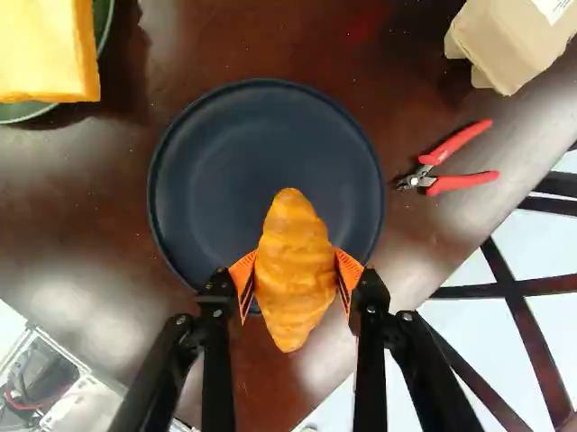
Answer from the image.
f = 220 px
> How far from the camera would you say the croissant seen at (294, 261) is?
15.3 cm
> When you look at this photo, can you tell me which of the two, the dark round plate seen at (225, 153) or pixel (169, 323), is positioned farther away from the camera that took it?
the dark round plate seen at (225, 153)
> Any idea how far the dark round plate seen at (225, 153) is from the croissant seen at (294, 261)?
15.9 cm
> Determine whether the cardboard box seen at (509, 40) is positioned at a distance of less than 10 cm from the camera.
no
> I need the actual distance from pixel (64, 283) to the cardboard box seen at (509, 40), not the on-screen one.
53.7 cm
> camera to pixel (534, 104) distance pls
24.7 cm
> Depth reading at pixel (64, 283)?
25.8 cm
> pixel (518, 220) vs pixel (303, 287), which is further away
pixel (518, 220)
